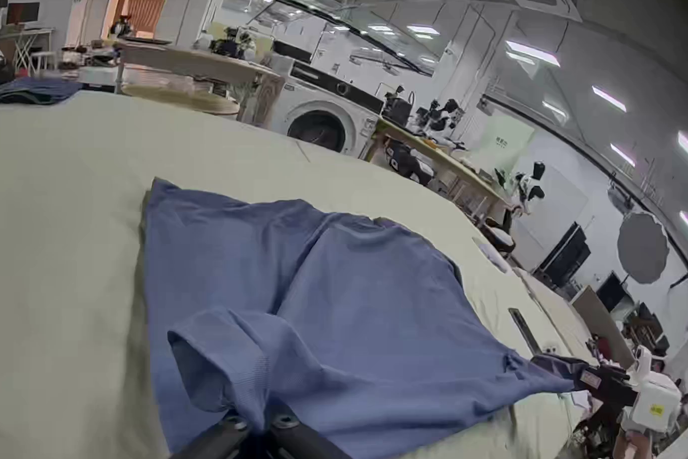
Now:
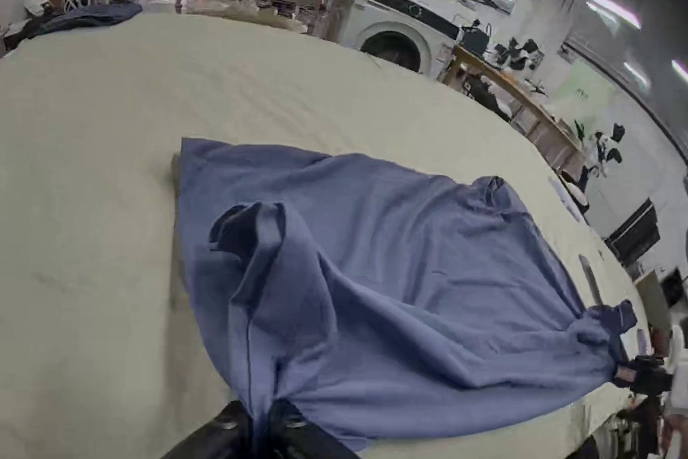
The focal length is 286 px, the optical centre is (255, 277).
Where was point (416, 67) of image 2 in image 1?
[341, 143]
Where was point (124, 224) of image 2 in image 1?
[51, 376]
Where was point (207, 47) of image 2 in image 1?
[136, 142]
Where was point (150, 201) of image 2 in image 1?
[74, 349]
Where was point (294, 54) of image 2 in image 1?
[222, 147]
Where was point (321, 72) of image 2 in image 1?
[247, 168]
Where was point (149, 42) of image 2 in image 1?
[81, 133]
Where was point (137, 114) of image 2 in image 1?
[60, 234]
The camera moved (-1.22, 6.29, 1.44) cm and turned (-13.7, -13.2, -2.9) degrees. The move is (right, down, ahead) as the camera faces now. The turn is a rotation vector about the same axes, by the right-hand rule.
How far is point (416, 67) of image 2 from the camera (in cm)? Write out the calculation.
In image 1: (341, 143)
Lens distortion: too large to triangulate
Depth by eye ~ 112.0 cm
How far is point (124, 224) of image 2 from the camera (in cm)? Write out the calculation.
In image 1: (51, 376)
Lens distortion: too large to triangulate
Depth by eye ~ 20.6 cm
